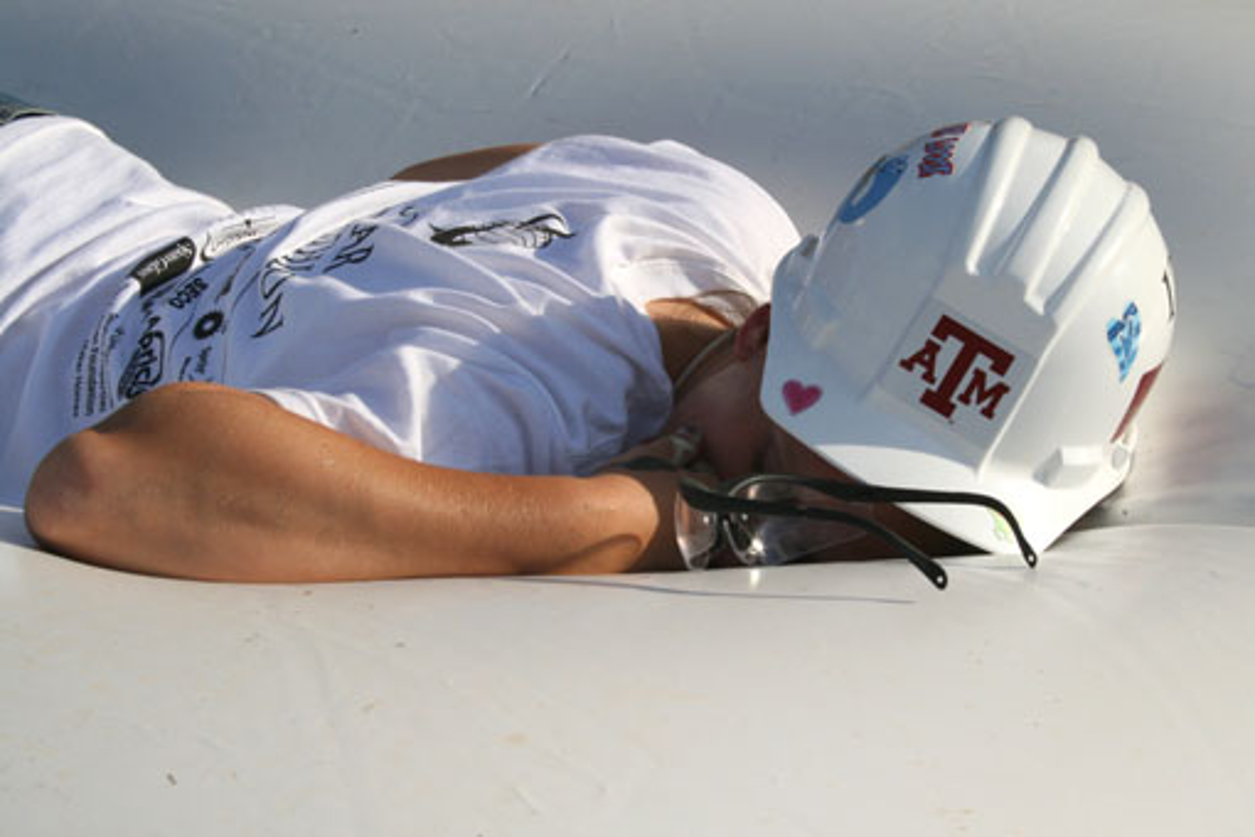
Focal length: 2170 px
Edge to edge, the white hard hat spans 19.2 centimetres.
Of the safety glasses at column 803, row 520 and the black temple arm of glasses at column 901, row 498, the bigger one in real life is the safety glasses.
From where the picture was taken, the safety glasses at column 803, row 520 is about 106.8 centimetres away.
